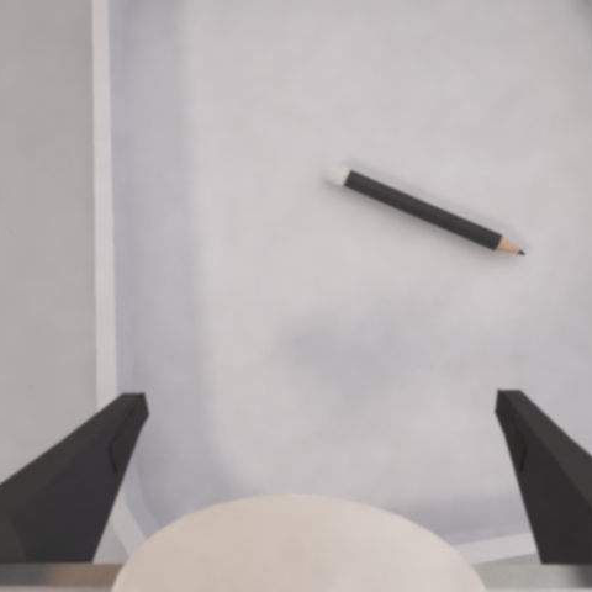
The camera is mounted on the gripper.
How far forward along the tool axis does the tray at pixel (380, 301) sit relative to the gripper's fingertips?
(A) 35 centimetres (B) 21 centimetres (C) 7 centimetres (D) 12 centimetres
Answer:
(C)
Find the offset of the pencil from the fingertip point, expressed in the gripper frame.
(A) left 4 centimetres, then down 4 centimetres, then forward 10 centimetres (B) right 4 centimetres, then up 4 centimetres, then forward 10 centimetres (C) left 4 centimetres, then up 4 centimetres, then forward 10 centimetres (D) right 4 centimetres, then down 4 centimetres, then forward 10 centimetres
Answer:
(B)
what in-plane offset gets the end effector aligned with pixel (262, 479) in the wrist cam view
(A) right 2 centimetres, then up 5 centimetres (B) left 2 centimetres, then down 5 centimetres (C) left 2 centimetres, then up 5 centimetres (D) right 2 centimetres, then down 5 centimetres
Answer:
(B)
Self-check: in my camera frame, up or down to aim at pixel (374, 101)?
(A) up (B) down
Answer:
(A)
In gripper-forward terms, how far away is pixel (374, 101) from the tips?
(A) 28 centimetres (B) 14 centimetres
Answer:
(B)
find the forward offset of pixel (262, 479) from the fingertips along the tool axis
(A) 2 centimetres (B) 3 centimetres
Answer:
(A)
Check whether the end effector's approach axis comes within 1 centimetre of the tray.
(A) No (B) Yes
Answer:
(A)
